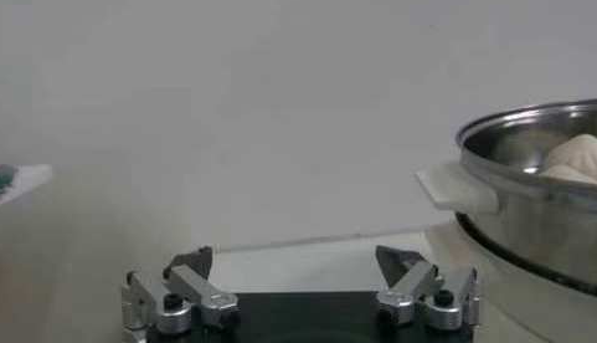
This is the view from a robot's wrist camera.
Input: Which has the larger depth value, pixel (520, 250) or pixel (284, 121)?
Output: pixel (284, 121)
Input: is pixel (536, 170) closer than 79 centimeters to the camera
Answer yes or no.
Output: yes
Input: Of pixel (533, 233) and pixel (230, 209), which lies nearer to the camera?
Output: pixel (533, 233)
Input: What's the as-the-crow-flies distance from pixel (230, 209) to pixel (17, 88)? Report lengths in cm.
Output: 39.0 centimeters
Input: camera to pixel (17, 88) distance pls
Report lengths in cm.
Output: 61.5 centimeters
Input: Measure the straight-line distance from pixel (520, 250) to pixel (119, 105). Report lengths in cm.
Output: 57.1 centimeters
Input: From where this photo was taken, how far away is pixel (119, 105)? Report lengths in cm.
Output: 62.5 centimeters
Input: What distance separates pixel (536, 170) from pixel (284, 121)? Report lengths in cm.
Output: 34.4 centimeters
